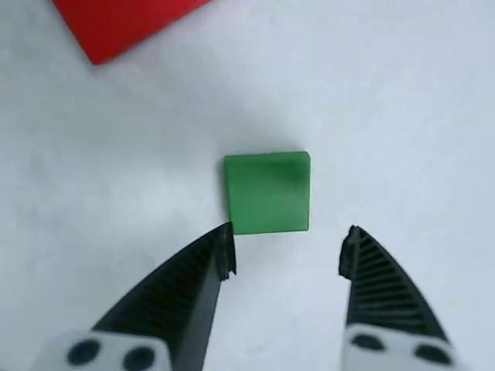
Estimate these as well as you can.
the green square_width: 0.036 metres
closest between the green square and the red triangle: The red triangle
